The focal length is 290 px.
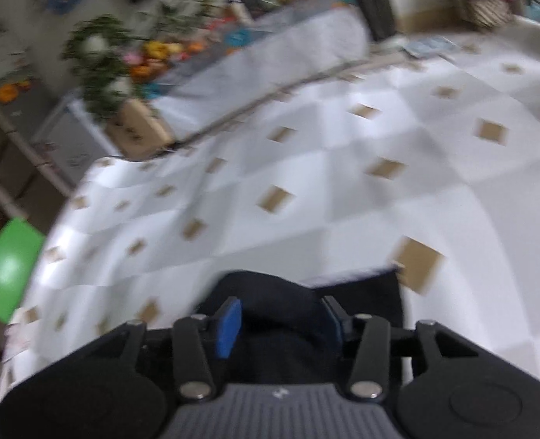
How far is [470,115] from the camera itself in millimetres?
353

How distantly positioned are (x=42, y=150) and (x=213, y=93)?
1.300 metres

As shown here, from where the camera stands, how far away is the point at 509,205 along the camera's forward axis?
0.213 meters

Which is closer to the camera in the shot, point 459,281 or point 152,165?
point 459,281

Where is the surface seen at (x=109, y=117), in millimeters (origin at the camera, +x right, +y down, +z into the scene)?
(-950, -611, 1451)

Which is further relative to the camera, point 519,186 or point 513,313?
point 519,186

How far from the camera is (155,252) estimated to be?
20.51 inches

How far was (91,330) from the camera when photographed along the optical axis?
44.9cm

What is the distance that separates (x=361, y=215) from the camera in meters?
0.319

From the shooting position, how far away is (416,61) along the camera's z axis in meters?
0.597

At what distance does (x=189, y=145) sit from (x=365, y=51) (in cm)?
103.4

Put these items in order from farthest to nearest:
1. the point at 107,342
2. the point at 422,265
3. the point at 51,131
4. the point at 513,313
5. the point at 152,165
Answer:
the point at 51,131 > the point at 152,165 > the point at 422,265 > the point at 513,313 > the point at 107,342

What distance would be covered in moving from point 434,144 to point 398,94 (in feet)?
0.715

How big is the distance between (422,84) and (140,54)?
1.619 m

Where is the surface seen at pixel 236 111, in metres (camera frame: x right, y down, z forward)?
(-0.188, -0.597, 1.522)

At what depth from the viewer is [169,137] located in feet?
5.234

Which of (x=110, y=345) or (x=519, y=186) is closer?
(x=110, y=345)

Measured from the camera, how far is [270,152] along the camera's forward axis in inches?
21.38

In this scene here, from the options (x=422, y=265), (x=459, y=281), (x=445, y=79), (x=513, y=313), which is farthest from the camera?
(x=445, y=79)

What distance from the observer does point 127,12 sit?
1.331m

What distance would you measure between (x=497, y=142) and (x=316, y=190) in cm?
27.2

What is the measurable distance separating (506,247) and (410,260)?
9.4cm

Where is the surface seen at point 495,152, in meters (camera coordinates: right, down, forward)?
(0.282, -0.090, 0.276)
